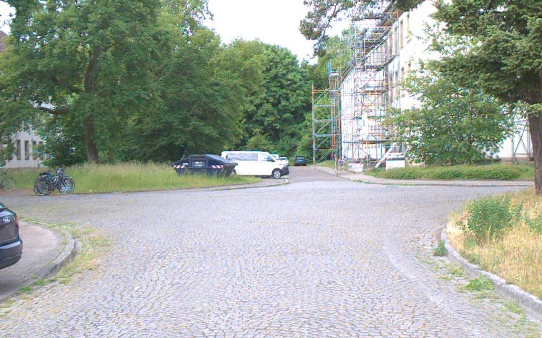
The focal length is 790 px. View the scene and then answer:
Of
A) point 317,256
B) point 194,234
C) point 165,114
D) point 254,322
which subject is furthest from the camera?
point 165,114

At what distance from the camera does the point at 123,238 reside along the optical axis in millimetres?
16826

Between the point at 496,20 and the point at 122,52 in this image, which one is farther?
the point at 122,52

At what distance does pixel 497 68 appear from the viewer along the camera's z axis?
17.5 meters

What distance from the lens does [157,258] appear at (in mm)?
12998

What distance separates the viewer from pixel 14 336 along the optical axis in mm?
7458

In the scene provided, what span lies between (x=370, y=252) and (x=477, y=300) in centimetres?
422

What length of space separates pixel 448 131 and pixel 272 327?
135 ft

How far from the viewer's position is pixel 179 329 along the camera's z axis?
7.37m

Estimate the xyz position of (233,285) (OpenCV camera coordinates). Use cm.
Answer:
(-49, 143, 1012)

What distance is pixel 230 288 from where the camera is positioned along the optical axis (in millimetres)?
9920

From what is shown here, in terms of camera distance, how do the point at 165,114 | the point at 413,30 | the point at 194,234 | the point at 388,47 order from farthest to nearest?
the point at 165,114 > the point at 388,47 > the point at 413,30 > the point at 194,234

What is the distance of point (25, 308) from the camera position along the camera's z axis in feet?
30.6

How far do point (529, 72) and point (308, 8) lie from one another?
23.0 ft

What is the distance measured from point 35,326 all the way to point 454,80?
12.4 meters

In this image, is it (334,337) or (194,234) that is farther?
(194,234)

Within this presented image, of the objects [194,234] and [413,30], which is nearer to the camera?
[194,234]

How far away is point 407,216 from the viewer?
789 inches

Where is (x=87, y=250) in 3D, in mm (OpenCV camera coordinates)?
(-3400, 1445, 14681)

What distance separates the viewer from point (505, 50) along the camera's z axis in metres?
16.3

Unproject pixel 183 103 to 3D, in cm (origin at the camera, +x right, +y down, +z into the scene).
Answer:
(-837, -595, 7519)

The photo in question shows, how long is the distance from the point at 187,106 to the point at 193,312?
71.4 meters

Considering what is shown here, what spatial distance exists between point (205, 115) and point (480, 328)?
69.8 meters
